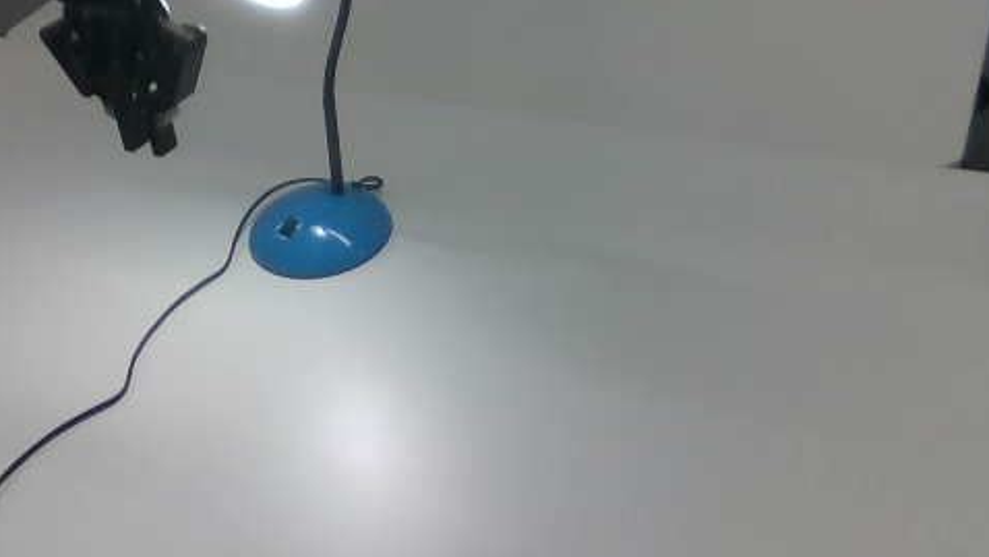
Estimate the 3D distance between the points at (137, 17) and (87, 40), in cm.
4.7
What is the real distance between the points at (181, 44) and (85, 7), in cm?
6.7
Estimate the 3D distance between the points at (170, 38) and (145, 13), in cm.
2.3
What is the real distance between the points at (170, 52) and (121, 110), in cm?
8.4
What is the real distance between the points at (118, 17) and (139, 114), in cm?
9.3
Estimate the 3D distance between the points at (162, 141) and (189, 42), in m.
0.092
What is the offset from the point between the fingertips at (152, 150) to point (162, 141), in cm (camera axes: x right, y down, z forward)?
1.1, -0.6, -2.0
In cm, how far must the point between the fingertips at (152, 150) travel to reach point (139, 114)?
2.8
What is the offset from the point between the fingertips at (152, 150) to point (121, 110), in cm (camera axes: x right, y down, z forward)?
-1.9, -2.8, -1.8
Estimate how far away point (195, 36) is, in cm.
85.4
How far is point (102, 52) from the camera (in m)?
0.881
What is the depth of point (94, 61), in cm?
88.4
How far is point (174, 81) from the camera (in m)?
0.861
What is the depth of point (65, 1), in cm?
83.9
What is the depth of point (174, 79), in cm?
86.0
